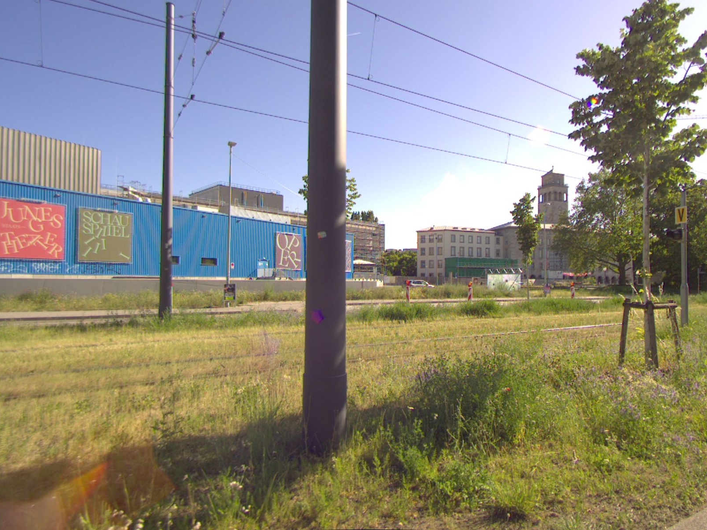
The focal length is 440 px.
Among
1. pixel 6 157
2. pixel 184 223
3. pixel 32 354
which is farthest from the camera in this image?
pixel 6 157

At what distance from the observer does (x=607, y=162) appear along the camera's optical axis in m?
6.92

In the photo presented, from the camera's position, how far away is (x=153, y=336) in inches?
422

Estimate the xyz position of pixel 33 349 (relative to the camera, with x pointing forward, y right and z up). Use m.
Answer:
(8.76, -6.21, -1.57)

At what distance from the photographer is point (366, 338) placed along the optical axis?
10325mm

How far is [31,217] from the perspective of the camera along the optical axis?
34.9 metres

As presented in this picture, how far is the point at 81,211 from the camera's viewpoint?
124ft

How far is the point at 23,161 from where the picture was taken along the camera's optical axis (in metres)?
51.2

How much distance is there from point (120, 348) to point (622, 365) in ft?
27.4

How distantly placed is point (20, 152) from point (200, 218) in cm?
2312

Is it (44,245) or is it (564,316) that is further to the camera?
(44,245)

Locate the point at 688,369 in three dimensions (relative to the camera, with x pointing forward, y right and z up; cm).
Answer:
(549, 438, -131)

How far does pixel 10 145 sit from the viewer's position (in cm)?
5025

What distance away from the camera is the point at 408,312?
1499 centimetres

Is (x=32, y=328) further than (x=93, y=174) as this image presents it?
No

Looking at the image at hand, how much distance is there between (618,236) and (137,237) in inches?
1557

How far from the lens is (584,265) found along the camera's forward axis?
75364 mm

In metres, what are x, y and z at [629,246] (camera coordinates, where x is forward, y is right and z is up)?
(26.44, 17.30, 1.12)

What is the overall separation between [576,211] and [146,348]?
3163 inches

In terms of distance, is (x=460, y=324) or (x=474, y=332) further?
(x=460, y=324)

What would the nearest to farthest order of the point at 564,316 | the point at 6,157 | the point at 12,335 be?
the point at 12,335
the point at 564,316
the point at 6,157

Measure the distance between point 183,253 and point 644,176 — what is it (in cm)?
4442

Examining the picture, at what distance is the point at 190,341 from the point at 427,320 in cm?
795
